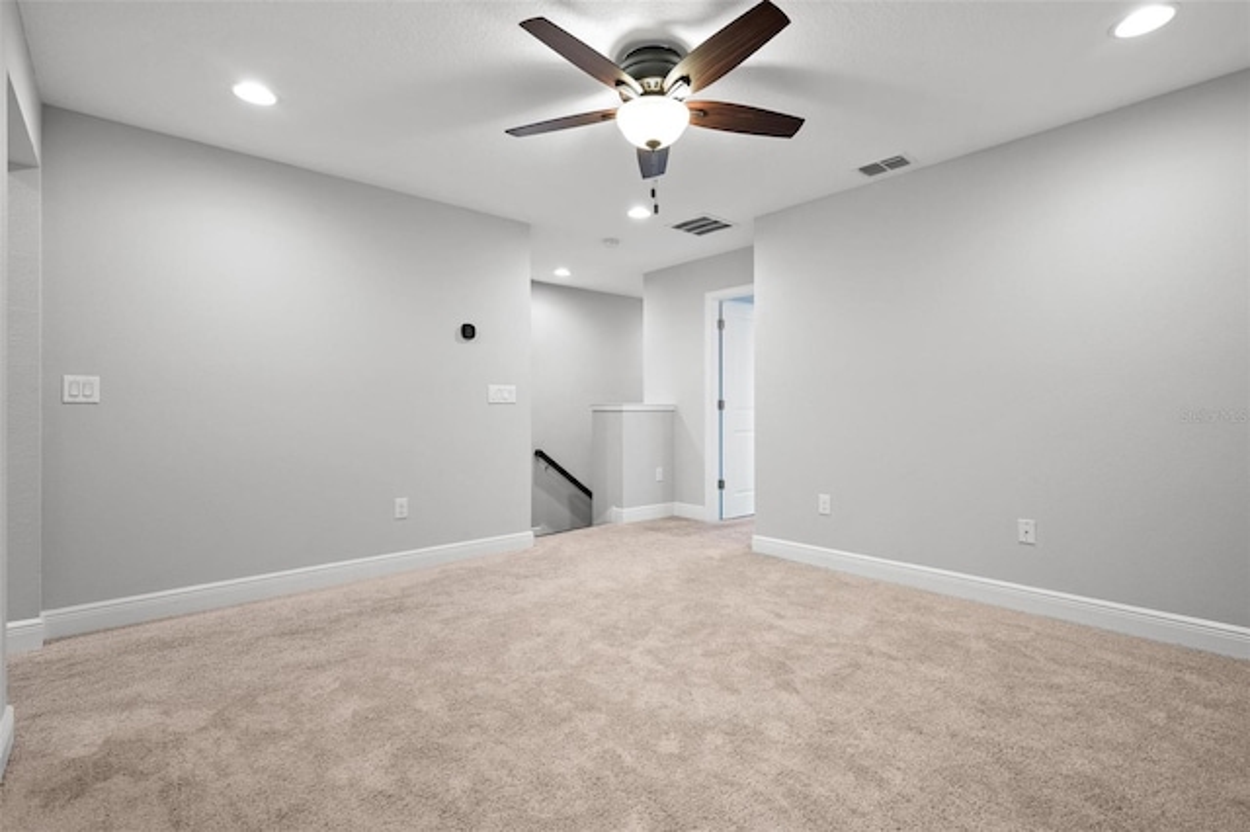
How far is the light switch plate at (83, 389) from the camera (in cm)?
275.9
